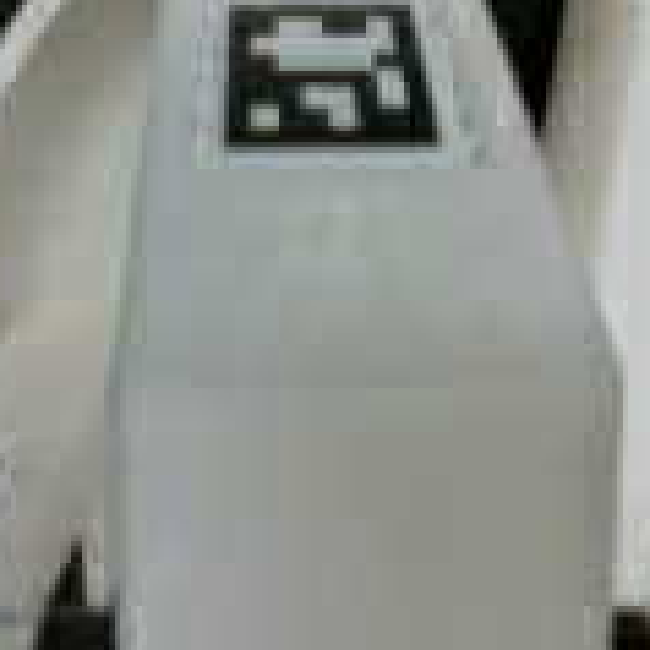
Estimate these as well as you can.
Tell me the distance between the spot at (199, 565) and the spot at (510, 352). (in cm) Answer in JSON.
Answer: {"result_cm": 2.5}
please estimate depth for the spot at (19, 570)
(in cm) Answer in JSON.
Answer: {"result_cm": 10.5}
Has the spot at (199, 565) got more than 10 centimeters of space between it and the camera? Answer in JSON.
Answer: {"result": false}
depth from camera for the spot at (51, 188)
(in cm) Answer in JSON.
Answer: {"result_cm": 15.2}
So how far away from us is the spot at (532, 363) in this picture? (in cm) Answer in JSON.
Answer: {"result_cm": 6.6}
